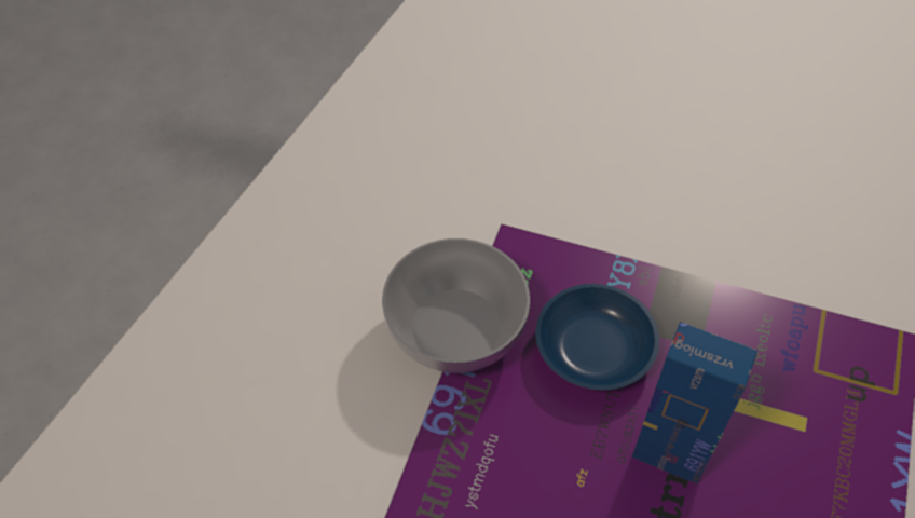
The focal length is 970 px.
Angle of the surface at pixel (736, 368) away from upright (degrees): 90
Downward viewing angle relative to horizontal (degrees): 55
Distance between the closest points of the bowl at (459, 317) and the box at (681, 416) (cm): 9
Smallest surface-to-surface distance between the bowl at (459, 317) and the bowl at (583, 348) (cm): 1
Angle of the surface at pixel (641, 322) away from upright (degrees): 39
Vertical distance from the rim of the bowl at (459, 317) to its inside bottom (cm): 4
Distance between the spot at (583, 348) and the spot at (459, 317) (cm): 9
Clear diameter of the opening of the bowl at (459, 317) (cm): 9
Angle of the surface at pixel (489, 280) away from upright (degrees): 35
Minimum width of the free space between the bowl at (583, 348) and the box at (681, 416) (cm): 2
